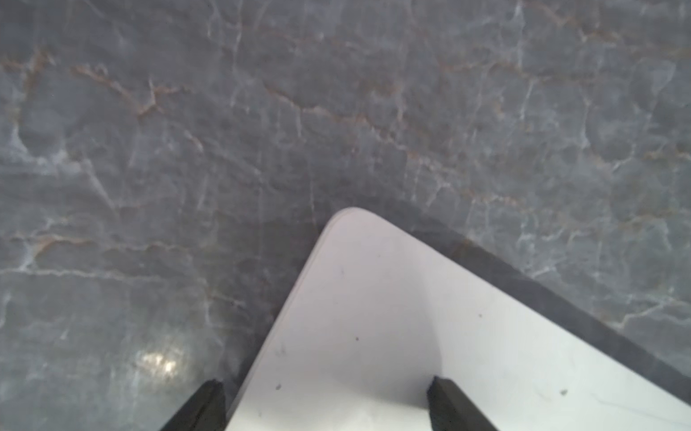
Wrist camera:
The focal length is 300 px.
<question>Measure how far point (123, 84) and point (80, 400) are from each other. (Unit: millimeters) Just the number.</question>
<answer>95</answer>
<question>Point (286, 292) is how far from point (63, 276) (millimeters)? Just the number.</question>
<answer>69</answer>
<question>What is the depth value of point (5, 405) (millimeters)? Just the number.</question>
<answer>85</answer>
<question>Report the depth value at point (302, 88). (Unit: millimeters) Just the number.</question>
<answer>94</answer>
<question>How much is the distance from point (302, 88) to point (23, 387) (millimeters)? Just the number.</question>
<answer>125</answer>
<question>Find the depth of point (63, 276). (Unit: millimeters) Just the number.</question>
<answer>85</answer>
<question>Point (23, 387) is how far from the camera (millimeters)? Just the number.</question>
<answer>85</answer>
